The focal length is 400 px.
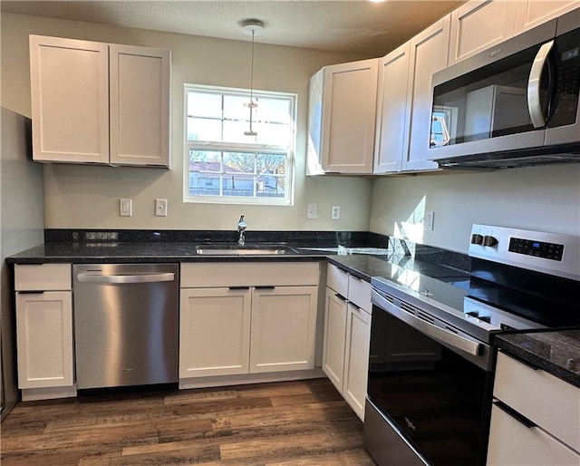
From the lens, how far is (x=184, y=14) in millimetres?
2494

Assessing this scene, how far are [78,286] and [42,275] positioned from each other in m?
0.19

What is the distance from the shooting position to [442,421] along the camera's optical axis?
4.67 feet

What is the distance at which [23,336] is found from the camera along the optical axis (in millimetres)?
2211

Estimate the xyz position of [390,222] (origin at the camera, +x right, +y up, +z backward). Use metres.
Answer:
(0.75, 0.08, -2.98)

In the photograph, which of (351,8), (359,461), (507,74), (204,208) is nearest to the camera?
(507,74)

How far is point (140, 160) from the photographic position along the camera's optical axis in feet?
8.31

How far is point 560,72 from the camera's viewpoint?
120 cm

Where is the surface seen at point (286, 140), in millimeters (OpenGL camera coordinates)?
(-25, 732, -3133)

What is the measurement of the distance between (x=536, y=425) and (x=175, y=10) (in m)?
2.69

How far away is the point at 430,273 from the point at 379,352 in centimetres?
54

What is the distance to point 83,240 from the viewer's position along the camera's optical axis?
2760 millimetres

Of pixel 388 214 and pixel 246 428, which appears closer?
pixel 246 428

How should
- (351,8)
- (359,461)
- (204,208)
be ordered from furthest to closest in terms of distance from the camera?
(204,208), (351,8), (359,461)

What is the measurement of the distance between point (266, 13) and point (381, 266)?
1.68 m

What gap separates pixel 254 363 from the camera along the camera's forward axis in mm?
2564

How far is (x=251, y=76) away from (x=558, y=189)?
7.07 feet

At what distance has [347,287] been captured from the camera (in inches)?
88.7

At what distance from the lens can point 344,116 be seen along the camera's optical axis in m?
2.71

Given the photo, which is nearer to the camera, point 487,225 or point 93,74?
point 487,225

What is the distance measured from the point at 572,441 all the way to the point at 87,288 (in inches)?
88.6

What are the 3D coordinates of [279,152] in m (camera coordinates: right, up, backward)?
(-0.08, 0.63, -3.11)

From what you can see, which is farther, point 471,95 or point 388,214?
point 388,214
